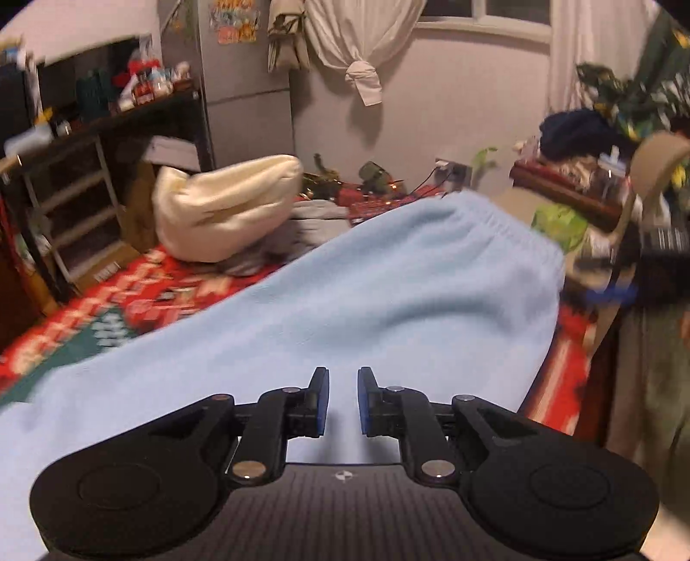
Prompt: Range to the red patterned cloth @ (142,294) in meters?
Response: ~0.345 m

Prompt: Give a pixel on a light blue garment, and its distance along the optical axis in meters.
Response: (388,294), 0.267 m

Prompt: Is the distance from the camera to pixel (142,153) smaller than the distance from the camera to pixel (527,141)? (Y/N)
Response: N

